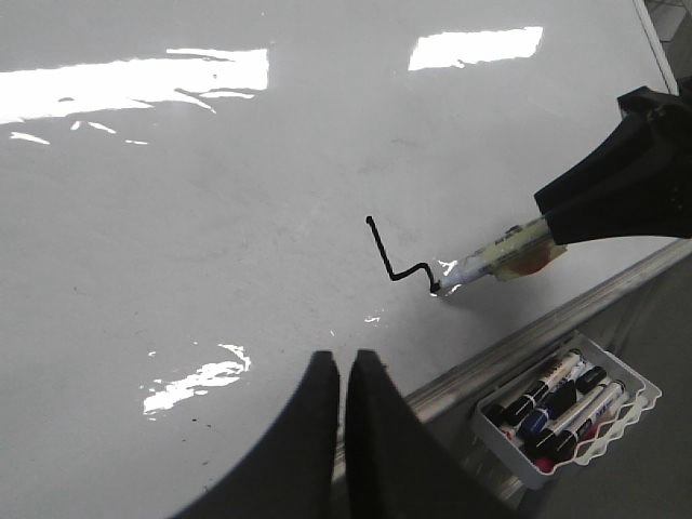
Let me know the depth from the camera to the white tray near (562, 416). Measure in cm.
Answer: 52.5
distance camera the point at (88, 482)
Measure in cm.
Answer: 21.3
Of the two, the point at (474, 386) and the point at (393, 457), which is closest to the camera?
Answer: point at (393, 457)
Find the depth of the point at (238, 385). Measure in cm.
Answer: 25.2
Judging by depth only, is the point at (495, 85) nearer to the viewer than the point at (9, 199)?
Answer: no
